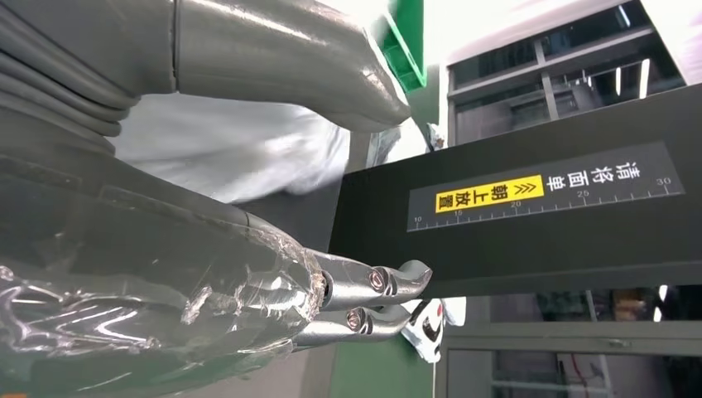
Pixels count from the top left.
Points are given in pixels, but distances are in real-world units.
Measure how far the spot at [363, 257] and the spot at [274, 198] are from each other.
3 inches
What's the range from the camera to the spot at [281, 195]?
11 inches
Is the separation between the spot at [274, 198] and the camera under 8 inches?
No
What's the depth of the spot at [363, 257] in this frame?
12 inches
